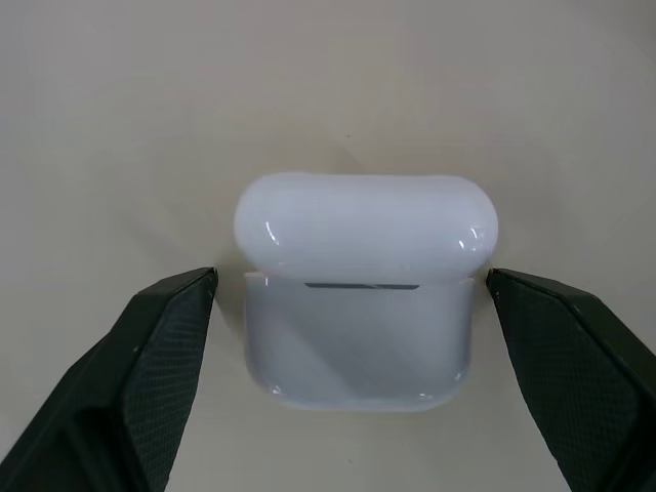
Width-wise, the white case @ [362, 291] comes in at 5.0 centimeters.
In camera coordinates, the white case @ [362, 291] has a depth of 8.8 centimeters.
